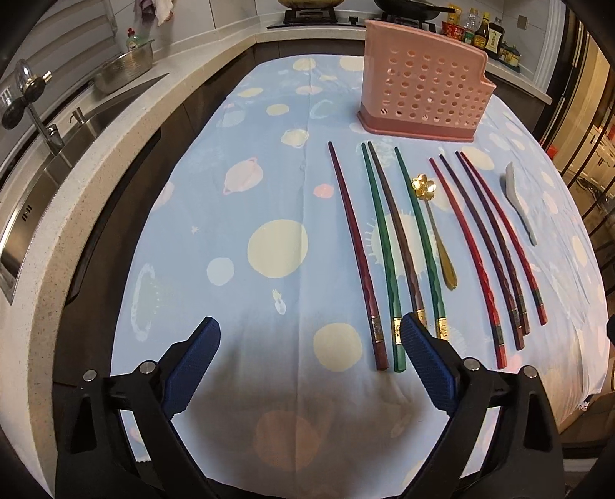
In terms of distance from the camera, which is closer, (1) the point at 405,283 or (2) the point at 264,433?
(2) the point at 264,433

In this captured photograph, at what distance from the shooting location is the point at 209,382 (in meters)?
0.142

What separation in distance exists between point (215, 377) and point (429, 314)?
168 millimetres

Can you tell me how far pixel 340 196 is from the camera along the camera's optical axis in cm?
21.9

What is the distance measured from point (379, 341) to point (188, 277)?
16.1 cm

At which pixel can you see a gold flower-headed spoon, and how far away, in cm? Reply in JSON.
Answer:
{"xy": [436, 230], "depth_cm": 19.8}

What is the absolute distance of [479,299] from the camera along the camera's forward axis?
16.3 cm

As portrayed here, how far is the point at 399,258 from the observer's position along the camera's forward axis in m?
0.186

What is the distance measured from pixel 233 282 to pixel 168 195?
5.73 inches

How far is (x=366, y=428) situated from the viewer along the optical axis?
0.406 ft

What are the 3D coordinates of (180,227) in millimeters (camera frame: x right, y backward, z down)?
(-127, -211, -22)

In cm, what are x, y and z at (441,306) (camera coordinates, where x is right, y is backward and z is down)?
(10.5, -16.1, 4.5)

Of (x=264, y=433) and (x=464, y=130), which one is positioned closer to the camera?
(x=264, y=433)

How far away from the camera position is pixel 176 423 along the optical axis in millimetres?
123

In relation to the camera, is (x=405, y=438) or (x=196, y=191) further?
(x=196, y=191)

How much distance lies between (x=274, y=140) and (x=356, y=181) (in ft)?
0.386

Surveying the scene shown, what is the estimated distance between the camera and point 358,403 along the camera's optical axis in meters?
0.134

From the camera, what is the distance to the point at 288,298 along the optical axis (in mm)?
173
